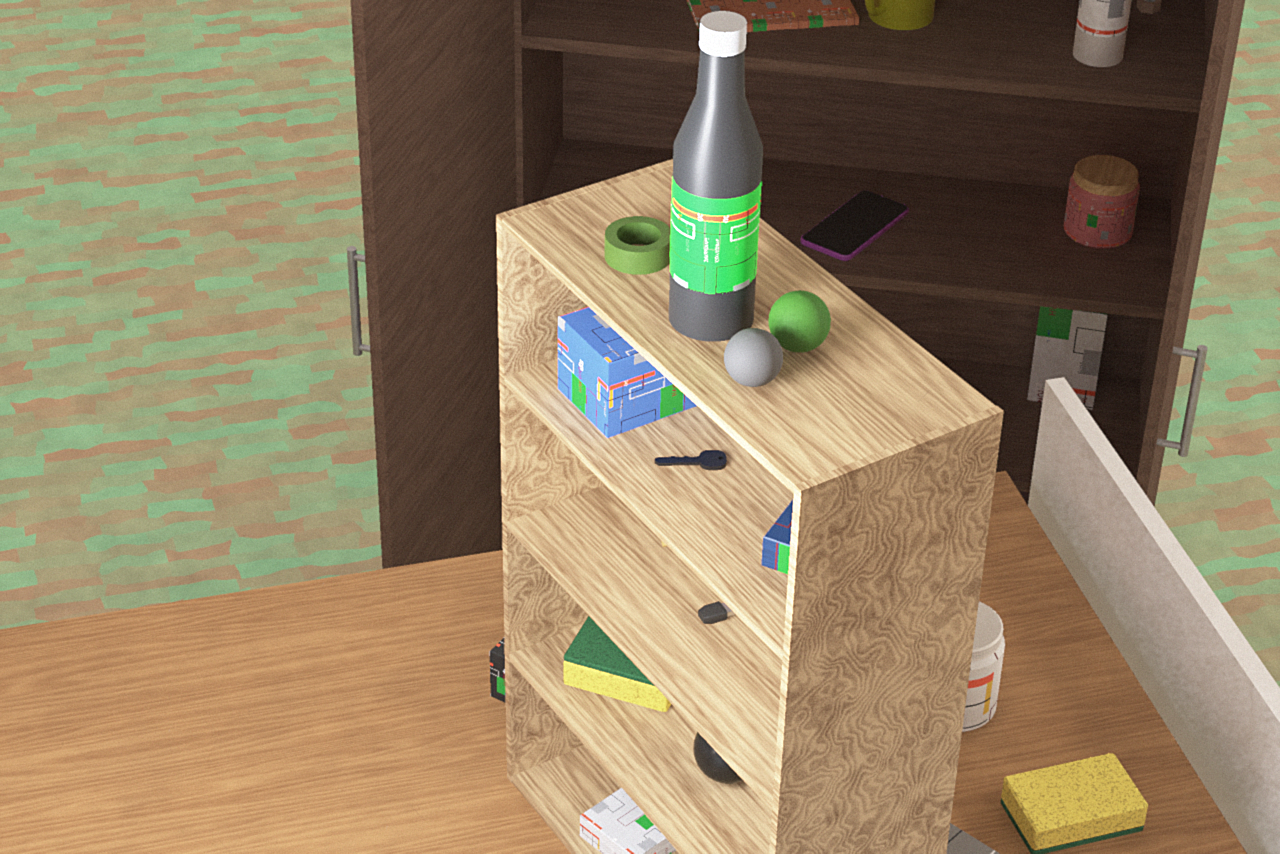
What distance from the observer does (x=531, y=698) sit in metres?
2.17

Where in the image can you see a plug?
(714, 612)

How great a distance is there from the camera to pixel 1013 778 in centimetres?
218.2

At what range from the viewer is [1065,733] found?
2.27 m

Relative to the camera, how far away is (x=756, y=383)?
1.68 meters

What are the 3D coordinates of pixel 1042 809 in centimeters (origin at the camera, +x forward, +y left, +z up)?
(215.2, -34.4, -32.7)

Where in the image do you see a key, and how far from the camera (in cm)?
(702, 460), 186.3 cm

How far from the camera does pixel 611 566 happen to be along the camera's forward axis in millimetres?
1993

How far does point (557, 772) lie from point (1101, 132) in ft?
4.79

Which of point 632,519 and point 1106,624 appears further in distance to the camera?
point 1106,624

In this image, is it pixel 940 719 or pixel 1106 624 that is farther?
pixel 1106 624

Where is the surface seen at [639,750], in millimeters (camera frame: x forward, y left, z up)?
(2032, 0, -261)

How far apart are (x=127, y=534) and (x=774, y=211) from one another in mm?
1103

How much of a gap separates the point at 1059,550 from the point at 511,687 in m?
0.69

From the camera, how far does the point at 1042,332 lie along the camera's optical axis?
3.41m

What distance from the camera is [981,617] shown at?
7.373 feet

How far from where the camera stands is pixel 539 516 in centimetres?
204.2

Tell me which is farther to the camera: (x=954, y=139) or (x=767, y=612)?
(x=954, y=139)

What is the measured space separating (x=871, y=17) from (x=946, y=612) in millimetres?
1484
